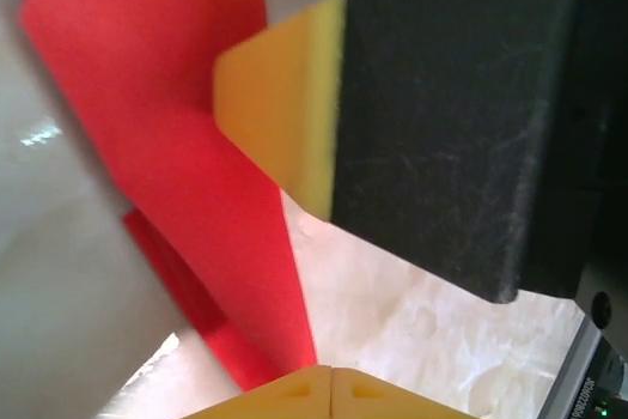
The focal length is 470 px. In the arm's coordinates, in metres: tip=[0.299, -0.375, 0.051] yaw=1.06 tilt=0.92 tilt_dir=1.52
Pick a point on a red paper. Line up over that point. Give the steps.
Red paper: at (133, 10)
Spot straight below the gripper: (230, 350)
Gap right in the image ≈ -0.023 m
Gap up in the image ≈ 0.074 m
Image right, in the arm's axes = (cos(yaw), sin(yaw)) = (cos(1.06), sin(1.06)) = (0.489, 0.872)
Image up, in the arm's axes = (-sin(yaw), cos(yaw)) = (-0.872, 0.489)
Move = gap right × image right + gap up × image up = -0.023 × (0.489, 0.872) + 0.074 × (-0.872, 0.489) = (-0.076, 0.016) m
New position = tip + move = (0.299, -0.375) + (-0.076, 0.016) = (0.223, -0.359) m
Distance to move = √((-0.076)² + 0.016²) = 0.078 m
Lined up already (within 0.02 m)? 0.078 ≥ 0.02, so no
